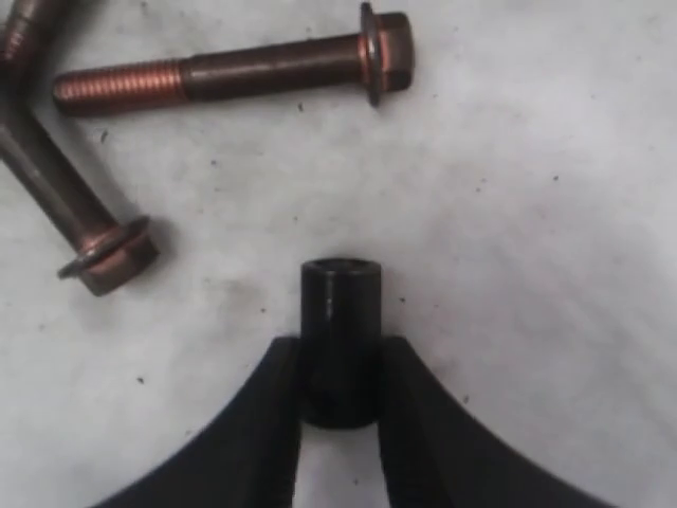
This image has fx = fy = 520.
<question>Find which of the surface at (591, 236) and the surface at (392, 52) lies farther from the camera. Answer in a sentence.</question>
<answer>Comparing the surface at (392, 52) and the surface at (591, 236), the more distant object is the surface at (591, 236).</answer>
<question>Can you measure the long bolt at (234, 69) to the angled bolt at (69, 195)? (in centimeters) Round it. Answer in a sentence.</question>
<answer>The distance separating the long bolt at (234, 69) and the angled bolt at (69, 195) is roughly 4 cm.</answer>
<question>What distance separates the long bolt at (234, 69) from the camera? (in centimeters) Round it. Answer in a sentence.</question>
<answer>Seen from the camera, the long bolt at (234, 69) lies at a depth of 11 cm.</answer>
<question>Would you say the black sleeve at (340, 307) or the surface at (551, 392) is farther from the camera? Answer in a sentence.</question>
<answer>Depth comparison of the black sleeve at (340, 307) and the surface at (551, 392): the farther is the surface at (551, 392).</answer>
